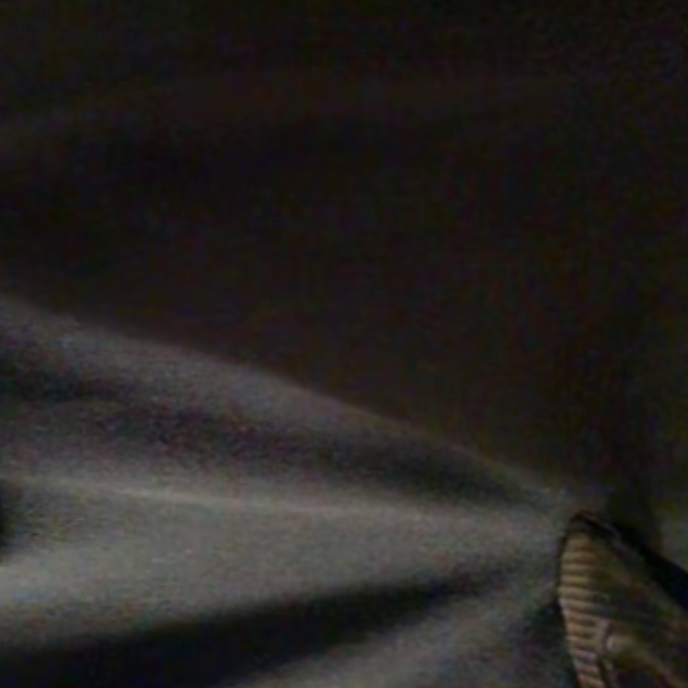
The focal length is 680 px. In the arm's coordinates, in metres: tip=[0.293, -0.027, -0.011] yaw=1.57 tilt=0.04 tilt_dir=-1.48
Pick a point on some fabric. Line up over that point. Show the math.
Fabric: pixel (354, 262)
Spot straight below the gripper: (276, 547)
Offset right in the picture ≈ 0.009 m
Offset up in the picture ≈ 0.044 m
Picture right, in the arm's axes = (cos(yaw), sin(yaw)) = (cos(1.57), sin(1.57)) = (0.001, 1.000)
Picture up, in the arm's axes = (-sin(yaw), cos(yaw)) = (-1.000, 0.001)
Move = offset right × picture right + offset up × picture up = 0.009 × (0.001, 1.000) + 0.044 × (-1.000, 0.001) = (-0.044, 0.009) m
Goal = tip + move = (0.293, -0.027) + (-0.044, 0.009) = (0.249, -0.018) m
Length of the move = √((-0.044)² + 0.009²) = 0.045 m
Lined up to begin with (within 0.02 m)? 0.045 ≥ 0.02, so no
